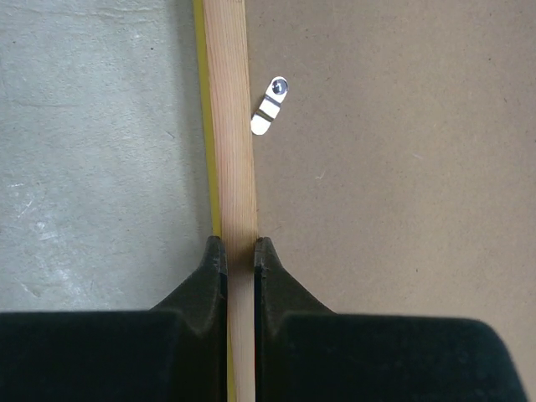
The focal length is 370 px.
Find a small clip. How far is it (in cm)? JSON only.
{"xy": [265, 115], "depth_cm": 15.0}
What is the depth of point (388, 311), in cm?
18.6
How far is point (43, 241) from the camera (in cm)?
14.6
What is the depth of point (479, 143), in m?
0.177
